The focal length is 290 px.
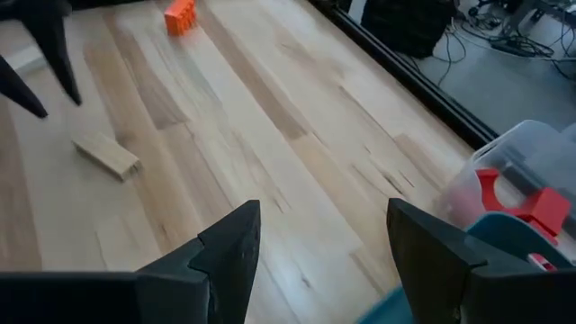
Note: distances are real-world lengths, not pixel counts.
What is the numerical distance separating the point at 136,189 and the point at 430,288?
0.301 meters

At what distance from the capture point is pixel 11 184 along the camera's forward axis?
0.286 meters

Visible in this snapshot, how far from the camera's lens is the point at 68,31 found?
1.420 ft

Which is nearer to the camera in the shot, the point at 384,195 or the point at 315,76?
the point at 384,195

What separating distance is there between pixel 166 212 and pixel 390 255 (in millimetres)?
231

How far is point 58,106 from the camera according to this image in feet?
1.145

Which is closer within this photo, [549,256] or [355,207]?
[549,256]

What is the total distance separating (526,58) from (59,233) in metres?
3.193

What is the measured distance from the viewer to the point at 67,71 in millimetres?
227

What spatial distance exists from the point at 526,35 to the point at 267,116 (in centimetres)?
328.1

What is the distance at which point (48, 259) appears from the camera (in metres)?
0.253

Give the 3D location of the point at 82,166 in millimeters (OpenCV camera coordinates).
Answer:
(-223, 3, 308)

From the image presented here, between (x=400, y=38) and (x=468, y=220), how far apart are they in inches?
83.27

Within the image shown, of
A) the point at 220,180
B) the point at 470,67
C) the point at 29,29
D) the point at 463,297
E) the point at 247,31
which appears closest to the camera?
the point at 463,297

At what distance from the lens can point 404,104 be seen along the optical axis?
43.5cm

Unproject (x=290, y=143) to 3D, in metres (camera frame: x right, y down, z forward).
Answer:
(-0.002, -0.025, 0.364)

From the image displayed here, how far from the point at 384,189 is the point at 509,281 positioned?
0.989ft

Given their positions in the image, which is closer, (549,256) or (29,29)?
(29,29)

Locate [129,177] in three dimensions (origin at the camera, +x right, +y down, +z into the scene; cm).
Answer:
(-17.3, 1.5, 30.8)

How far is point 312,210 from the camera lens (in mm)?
316

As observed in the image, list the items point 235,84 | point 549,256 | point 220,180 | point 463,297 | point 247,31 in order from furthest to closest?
point 247,31, point 235,84, point 220,180, point 549,256, point 463,297

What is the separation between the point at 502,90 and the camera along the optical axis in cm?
210.2

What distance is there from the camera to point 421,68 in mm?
2096
